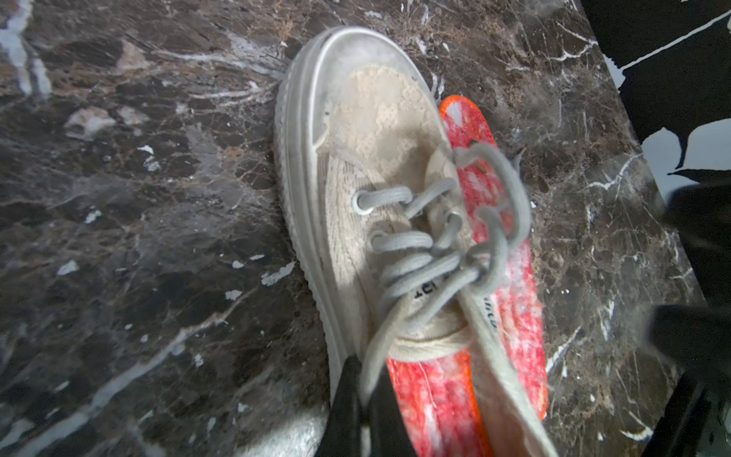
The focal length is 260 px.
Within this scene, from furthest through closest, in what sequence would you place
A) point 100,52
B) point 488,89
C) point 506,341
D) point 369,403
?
point 488,89
point 506,341
point 100,52
point 369,403

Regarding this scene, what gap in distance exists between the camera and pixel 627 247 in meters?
0.30

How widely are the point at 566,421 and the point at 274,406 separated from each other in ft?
0.74

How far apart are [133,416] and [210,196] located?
8.8 cm

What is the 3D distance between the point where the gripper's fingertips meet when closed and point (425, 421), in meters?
0.03

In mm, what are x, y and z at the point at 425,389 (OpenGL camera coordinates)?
(25, -60, -98)

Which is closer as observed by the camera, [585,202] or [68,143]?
[68,143]

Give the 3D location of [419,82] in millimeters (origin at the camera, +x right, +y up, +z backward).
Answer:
(32, 67, -133)

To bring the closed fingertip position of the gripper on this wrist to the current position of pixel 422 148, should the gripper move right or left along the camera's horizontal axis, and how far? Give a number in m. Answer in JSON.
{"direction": "right", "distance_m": 0.033}

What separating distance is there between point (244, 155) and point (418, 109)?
0.09 meters

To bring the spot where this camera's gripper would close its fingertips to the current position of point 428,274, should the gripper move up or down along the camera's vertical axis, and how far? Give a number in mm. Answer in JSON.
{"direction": "up", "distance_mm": 34}

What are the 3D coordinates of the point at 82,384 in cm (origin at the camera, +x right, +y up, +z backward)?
(-10.3, -5.7, -9.5)

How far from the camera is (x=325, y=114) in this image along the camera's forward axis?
108mm

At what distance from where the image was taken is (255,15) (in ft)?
0.52

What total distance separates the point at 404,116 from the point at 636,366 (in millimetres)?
339

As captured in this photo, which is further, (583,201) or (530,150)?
(583,201)

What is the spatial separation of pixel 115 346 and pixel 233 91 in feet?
0.41

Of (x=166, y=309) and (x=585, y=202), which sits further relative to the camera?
(x=585, y=202)

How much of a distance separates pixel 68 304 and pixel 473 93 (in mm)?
293

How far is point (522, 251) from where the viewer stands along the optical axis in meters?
0.18

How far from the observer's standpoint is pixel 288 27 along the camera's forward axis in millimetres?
166

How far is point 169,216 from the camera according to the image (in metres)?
0.12

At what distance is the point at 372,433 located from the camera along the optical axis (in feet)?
0.21

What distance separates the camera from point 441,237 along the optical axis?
0.320 ft

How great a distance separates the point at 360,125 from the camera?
11.8 cm

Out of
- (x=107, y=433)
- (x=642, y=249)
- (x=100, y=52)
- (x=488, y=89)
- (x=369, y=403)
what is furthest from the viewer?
(x=642, y=249)

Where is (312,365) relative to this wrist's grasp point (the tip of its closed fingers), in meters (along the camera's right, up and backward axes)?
(-0.024, -0.018, -0.035)
